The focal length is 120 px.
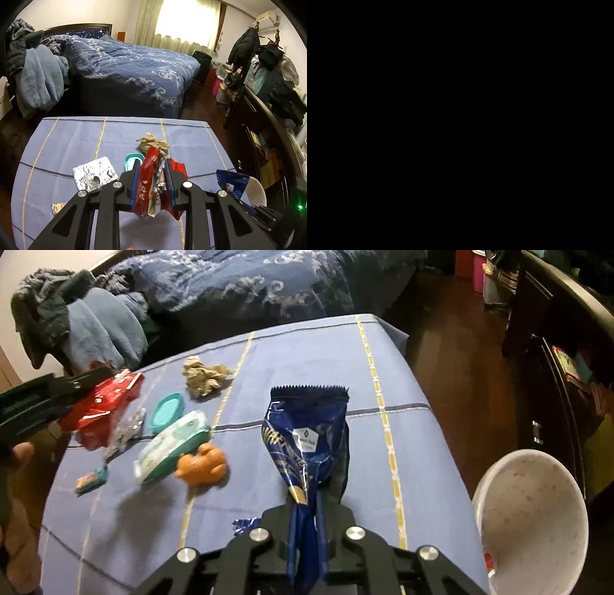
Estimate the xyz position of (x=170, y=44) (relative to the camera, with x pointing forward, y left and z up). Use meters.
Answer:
(2.306, -0.472, 2.168)

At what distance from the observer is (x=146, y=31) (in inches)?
88.37

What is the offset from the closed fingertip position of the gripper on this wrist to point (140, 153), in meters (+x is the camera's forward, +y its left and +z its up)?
(0.119, 0.022, -0.010)

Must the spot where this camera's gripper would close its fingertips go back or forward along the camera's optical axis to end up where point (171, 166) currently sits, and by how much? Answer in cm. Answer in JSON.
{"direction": "back", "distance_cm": 2.8}

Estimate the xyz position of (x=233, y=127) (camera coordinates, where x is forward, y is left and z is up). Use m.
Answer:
(1.029, -0.870, 0.052)

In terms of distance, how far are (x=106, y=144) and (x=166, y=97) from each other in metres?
0.293

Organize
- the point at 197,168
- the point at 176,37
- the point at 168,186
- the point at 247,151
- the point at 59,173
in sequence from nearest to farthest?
the point at 168,186 → the point at 59,173 → the point at 197,168 → the point at 247,151 → the point at 176,37

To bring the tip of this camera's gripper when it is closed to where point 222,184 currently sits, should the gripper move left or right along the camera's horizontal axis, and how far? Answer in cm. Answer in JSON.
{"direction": "right", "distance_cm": 10.5}

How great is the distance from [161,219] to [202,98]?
6.655 ft

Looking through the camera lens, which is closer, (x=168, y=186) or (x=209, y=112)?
(x=168, y=186)

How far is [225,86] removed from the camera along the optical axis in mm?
1571

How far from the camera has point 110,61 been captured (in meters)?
0.533

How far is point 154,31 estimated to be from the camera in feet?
7.182

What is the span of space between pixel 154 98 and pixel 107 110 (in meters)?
0.267

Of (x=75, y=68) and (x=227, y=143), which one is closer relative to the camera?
(x=75, y=68)

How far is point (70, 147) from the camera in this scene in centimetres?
21.9

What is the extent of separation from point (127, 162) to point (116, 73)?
1.345 feet

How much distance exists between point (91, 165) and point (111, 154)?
0.163 feet

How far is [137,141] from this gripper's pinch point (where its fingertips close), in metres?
0.144

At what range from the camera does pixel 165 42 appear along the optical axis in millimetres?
2318

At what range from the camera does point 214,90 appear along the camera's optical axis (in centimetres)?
208.0

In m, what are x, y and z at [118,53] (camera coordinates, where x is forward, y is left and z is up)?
(0.656, 0.224, 0.543)

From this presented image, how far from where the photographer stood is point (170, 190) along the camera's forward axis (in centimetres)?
7.7

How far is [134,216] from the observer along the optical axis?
0.155m

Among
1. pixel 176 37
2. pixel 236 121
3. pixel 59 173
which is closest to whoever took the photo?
pixel 59 173

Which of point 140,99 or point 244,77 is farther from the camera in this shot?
point 244,77

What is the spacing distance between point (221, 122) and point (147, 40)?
8.850 feet
